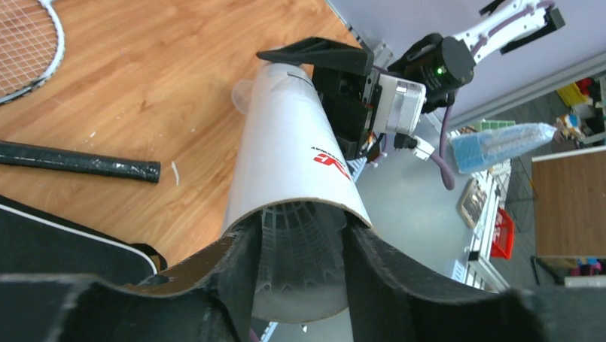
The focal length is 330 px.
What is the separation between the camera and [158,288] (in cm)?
6.5

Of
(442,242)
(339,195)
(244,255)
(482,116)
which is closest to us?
(244,255)

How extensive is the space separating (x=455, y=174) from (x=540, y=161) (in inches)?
131.13

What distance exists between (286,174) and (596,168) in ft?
12.789

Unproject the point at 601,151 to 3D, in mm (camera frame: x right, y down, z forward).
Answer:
(2796, -183, 2997)

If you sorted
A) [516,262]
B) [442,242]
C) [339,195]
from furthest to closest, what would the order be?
1. [516,262]
2. [442,242]
3. [339,195]

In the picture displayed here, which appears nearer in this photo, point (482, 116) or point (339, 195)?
point (339, 195)

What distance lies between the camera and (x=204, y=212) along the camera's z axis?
44.8 cm

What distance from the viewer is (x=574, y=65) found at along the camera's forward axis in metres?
0.672

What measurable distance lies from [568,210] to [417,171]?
9.995 ft

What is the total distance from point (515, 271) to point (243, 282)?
3194 mm

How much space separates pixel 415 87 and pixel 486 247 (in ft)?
2.375

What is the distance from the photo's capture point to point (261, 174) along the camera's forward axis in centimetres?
13.8

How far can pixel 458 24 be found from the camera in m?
0.739

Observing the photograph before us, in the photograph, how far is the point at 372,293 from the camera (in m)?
0.078

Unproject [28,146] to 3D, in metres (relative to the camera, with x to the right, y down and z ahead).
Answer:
(-0.285, -0.026, 0.337)

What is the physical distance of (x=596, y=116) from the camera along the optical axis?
4470mm

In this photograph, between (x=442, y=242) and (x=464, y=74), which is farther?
(x=442, y=242)

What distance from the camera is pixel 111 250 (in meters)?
0.348

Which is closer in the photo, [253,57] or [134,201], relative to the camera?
[134,201]

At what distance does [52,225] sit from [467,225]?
841mm

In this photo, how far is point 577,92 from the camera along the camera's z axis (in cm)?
430.7

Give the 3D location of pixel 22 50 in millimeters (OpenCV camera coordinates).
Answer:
(-323, -139, 375)
